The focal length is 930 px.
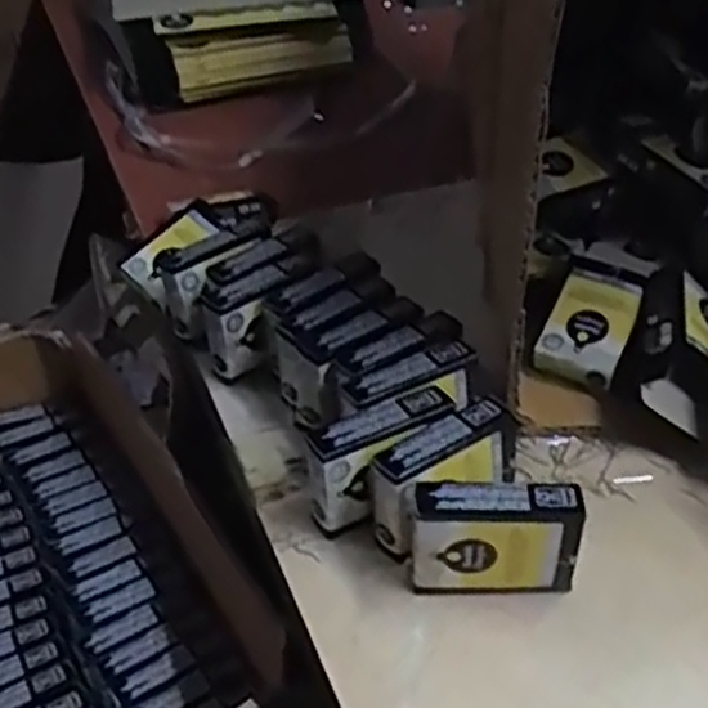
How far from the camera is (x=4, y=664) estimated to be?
20.99 inches

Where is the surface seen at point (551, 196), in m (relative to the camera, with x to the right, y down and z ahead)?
(0.122, -0.098, 0.575)

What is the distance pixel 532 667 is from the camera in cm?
39.8

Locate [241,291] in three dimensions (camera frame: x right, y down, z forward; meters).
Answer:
(-0.064, -0.035, 0.525)

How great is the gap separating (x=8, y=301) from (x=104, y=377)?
1.721ft

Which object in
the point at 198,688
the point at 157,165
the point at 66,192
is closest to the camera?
the point at 198,688

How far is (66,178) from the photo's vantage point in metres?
1.05

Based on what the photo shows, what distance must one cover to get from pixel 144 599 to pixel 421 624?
0.721ft

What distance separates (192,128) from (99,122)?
0.403 ft

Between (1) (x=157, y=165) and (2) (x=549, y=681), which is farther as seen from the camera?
(1) (x=157, y=165)

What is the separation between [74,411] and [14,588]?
0.487 ft

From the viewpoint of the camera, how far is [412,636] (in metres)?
0.41

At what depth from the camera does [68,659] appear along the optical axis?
0.54 m

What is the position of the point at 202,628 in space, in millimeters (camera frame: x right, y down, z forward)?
(-88, 159, 540)

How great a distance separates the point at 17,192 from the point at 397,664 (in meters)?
1.05

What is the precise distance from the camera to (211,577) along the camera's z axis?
542mm

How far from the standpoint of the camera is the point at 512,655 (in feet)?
1.32

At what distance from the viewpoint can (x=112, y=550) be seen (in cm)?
60.1

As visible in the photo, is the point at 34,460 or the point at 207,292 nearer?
the point at 207,292

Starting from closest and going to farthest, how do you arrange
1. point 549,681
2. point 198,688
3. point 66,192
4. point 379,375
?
point 549,681 → point 379,375 → point 198,688 → point 66,192

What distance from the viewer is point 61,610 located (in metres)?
0.56

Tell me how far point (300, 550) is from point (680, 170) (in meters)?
0.31
